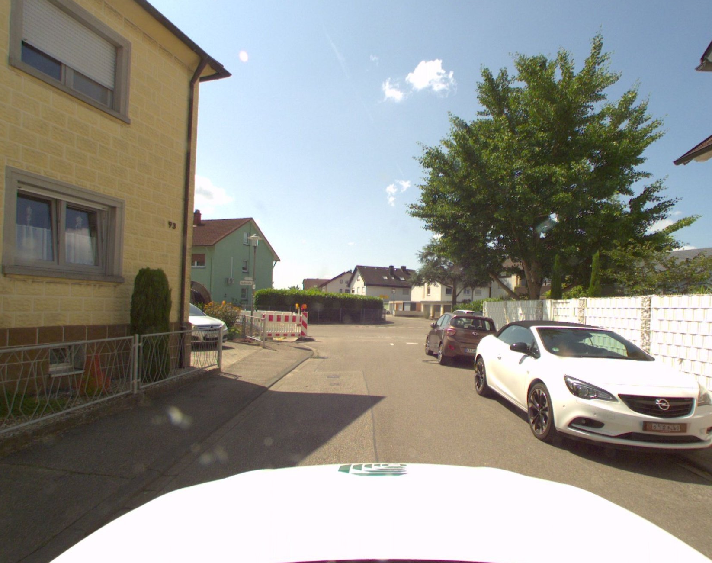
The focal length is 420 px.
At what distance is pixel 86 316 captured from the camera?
23.5 feet

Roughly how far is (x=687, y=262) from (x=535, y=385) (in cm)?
844

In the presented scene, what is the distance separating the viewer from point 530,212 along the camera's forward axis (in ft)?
44.1

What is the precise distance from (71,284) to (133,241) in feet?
4.67

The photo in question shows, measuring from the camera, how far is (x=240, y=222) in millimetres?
41720

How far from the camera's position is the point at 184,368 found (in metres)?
8.79

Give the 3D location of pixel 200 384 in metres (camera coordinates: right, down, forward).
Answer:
(-2.80, 1.85, 7.54)

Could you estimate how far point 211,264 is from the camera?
37614 mm

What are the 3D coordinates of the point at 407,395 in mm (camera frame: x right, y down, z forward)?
(899, 1936, 7088)

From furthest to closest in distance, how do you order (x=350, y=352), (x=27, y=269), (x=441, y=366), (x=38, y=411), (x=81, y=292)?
1. (x=350, y=352)
2. (x=441, y=366)
3. (x=81, y=292)
4. (x=27, y=269)
5. (x=38, y=411)

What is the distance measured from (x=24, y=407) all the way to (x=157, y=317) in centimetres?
245

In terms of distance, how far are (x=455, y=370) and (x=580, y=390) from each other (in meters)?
6.17

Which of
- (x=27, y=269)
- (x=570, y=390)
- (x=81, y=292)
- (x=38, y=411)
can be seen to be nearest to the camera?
(x=570, y=390)

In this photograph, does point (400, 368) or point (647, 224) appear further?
point (647, 224)

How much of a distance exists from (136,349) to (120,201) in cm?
266

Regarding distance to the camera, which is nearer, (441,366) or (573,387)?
(573,387)

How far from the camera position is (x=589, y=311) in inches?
370

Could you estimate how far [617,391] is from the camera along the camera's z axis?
4360 millimetres

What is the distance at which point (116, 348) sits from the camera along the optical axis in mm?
7632

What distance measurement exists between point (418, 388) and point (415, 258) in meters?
52.5

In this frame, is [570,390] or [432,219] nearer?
[570,390]

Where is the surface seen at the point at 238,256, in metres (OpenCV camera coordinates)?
(-11.23, -2.25, 40.87)

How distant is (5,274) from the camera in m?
5.96
